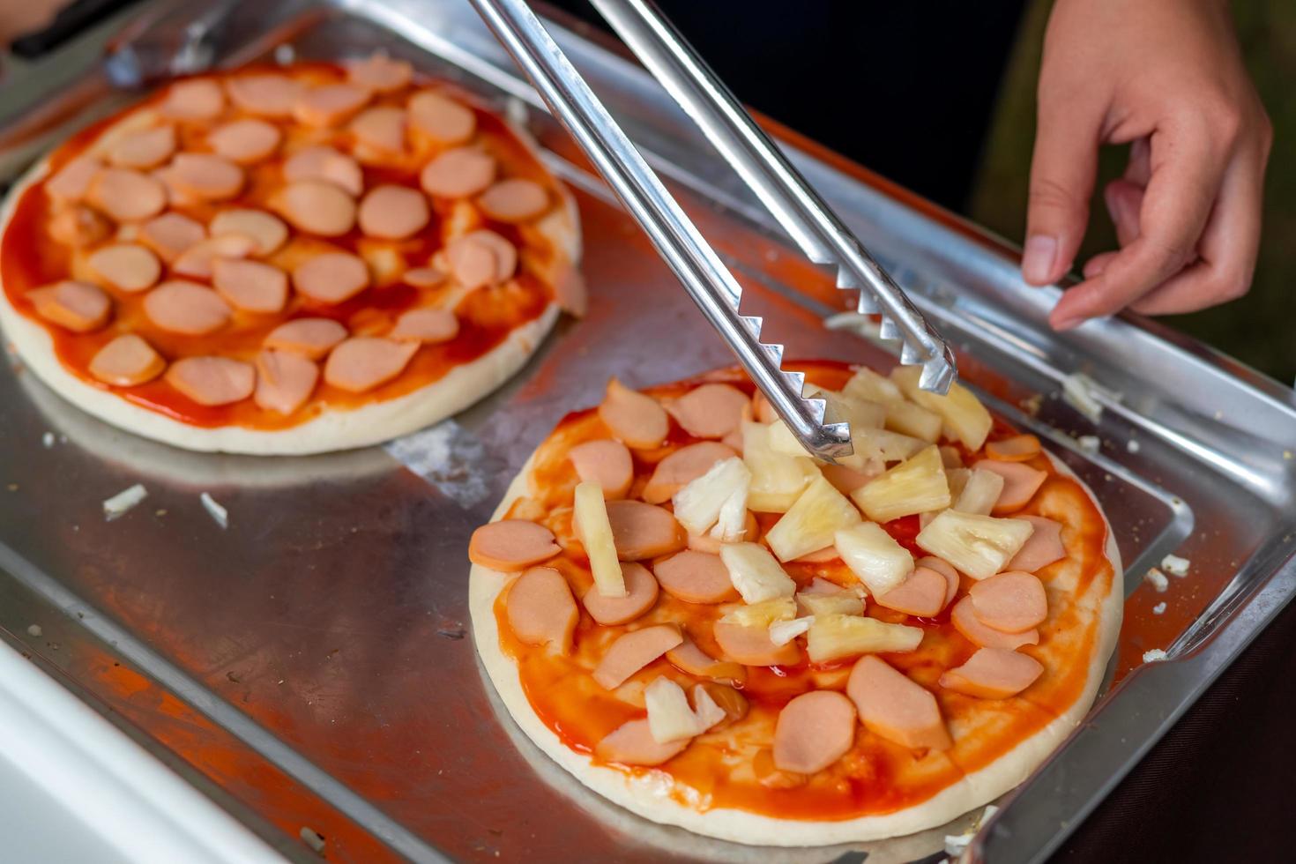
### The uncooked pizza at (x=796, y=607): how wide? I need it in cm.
approx. 23.5 cm

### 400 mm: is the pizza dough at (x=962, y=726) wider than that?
no

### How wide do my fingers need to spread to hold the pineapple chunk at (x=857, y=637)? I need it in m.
approx. 0.014 m

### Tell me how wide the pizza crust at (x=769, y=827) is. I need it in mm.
approx. 194 mm

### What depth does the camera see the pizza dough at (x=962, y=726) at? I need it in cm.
approx. 70.6 cm

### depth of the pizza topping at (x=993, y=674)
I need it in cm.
approx. 71.3 cm

